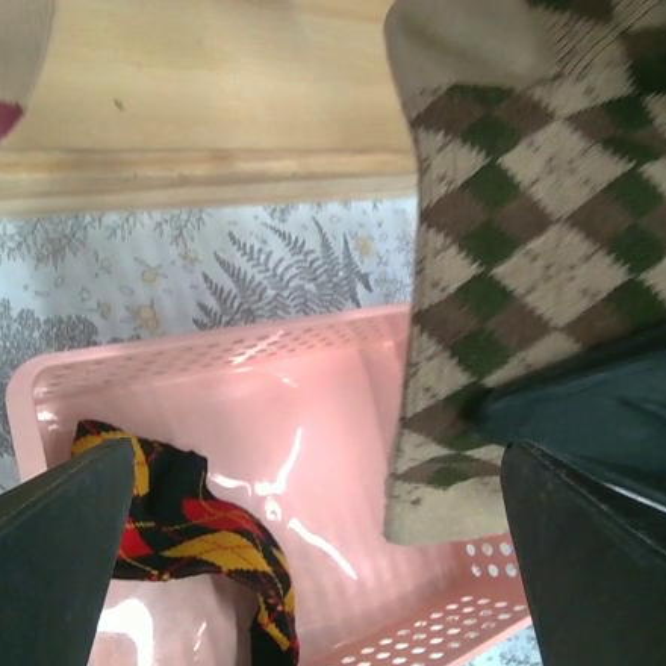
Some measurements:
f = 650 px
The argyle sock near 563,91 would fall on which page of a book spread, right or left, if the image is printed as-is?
right
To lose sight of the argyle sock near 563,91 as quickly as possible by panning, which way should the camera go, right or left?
left
